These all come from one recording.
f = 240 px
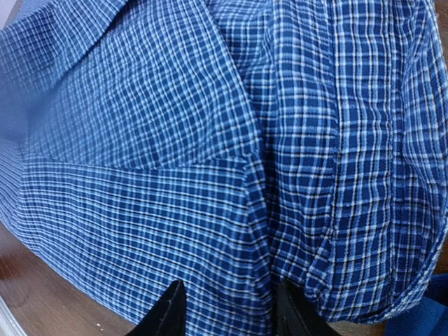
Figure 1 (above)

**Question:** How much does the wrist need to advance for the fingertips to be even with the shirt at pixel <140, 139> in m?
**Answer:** 0.064 metres

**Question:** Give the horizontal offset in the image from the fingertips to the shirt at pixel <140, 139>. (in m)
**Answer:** Left: 0.053 metres

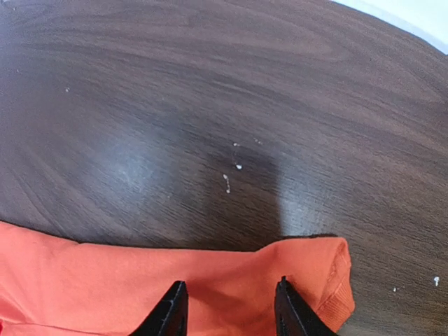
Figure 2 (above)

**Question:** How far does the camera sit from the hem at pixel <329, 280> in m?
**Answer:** 0.084 metres

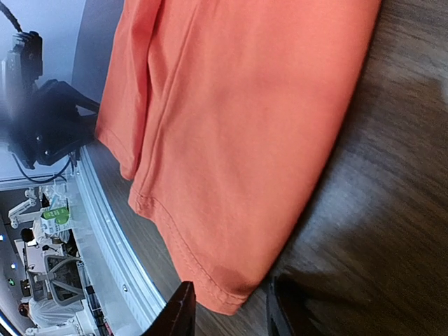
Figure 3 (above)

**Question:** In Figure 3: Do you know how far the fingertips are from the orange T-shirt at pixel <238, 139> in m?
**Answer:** 0.065 metres

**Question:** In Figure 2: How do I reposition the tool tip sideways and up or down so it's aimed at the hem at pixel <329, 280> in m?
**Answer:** Right: 0.040 metres, up: 0.011 metres

